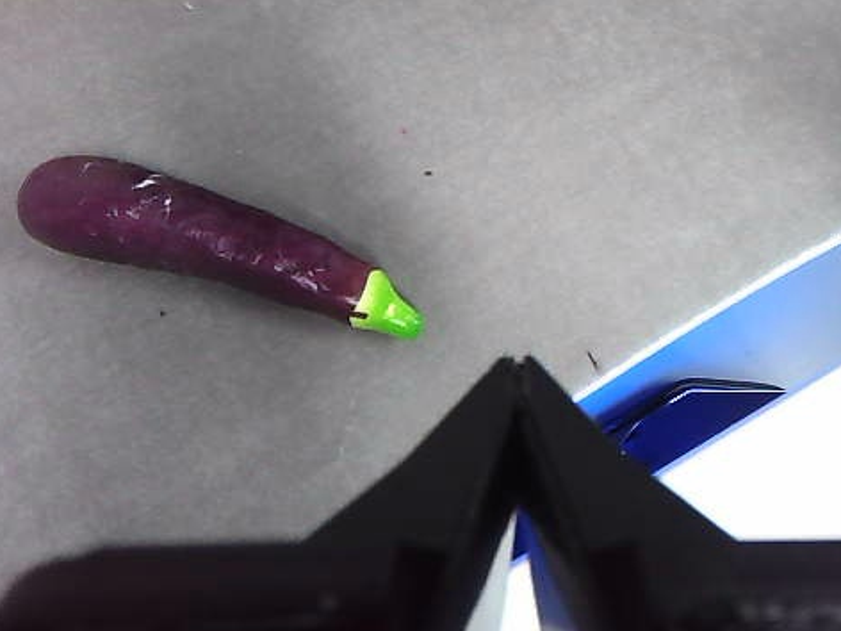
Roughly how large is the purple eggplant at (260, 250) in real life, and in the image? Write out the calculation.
Actual span ≈ 15.3 cm
Edge pixels: (19, 187), (395, 286)
Span in the image = √((395 - 19)² + (286 - 187)²) = 389 px
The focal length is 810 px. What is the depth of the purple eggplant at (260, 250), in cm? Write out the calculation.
Distance from the camera = focal length × actual span / span in the image = 810 × 15.3 / 389 = 31.9 cm
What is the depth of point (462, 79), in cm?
40.1
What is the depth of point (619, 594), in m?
0.060
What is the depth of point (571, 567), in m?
0.080
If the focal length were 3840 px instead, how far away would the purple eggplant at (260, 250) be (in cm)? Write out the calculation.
Distance from the camera = focal length × actual span / span in the image = 3840 × 15.3 / 389 = 151.0 cm
